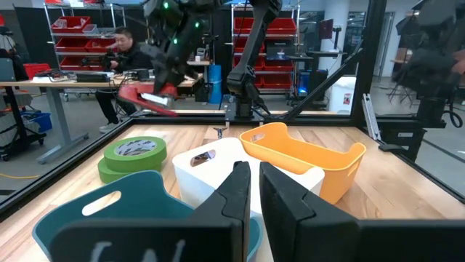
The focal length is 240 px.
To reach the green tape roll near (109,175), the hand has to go left.
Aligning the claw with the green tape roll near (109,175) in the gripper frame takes 0.240 m left and 0.162 m down.
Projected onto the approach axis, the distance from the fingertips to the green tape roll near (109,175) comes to 0.277 m.
